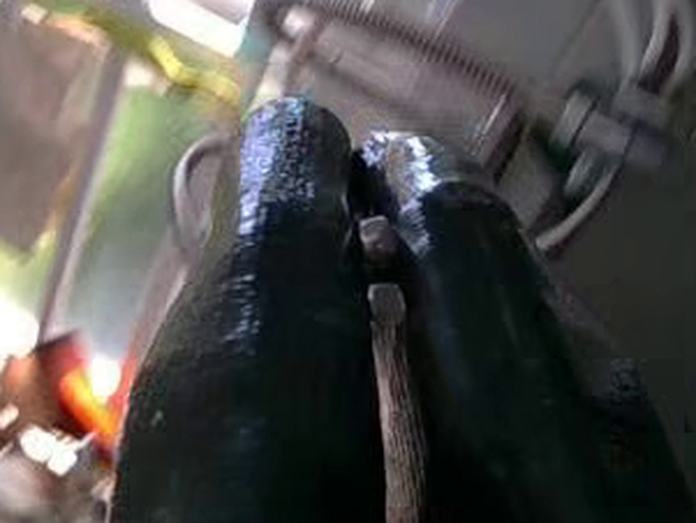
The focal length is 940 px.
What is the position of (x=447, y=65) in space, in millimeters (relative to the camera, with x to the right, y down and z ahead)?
(50, -100, 469)

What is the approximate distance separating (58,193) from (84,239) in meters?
0.06

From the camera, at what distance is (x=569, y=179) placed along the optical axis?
57.3cm

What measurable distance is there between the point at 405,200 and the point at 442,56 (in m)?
0.41

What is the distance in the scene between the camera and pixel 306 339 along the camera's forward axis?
2.43 inches

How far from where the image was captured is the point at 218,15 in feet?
2.35

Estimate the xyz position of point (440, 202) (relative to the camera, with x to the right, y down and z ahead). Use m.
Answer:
(0.007, -0.005, 0.077)

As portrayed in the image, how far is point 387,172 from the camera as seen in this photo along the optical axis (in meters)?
0.09

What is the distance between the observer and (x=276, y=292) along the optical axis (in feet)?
0.21

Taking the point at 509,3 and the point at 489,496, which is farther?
the point at 509,3

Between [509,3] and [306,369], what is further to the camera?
[509,3]

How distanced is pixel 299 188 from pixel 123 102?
753 mm

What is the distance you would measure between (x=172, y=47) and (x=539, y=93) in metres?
0.37

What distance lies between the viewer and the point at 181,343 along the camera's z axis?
63 mm

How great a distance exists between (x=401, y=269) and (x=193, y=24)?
688mm

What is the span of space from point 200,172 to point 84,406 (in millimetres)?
378

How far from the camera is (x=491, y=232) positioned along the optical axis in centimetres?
7.4

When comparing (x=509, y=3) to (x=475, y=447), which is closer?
(x=475, y=447)

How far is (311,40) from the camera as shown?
23.67 inches

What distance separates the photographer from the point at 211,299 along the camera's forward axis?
0.212ft

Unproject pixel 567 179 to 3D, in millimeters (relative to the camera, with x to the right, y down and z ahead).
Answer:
(135, -52, 578)
